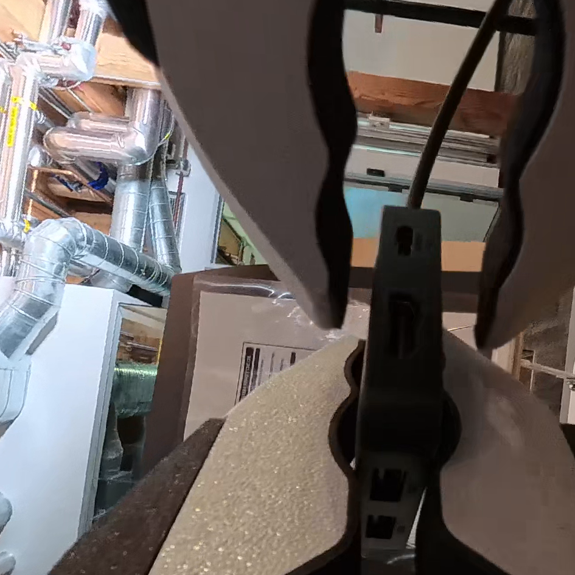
The distance from point (x=333, y=63) to the switch at (x=403, y=355) is 5cm.
Seen from the camera, point (x=292, y=521) lies at a depth of 7cm.
Measured point to point, point (x=139, y=308) and point (x=325, y=351) are 324cm apart.
The switch at (x=403, y=355) appears at a camera distance of 8cm.
Of point (x=333, y=63) and point (x=264, y=303), the one in front from the camera's view is point (x=333, y=63).
For point (x=139, y=308) versus point (x=323, y=472), the deeper object is point (x=139, y=308).
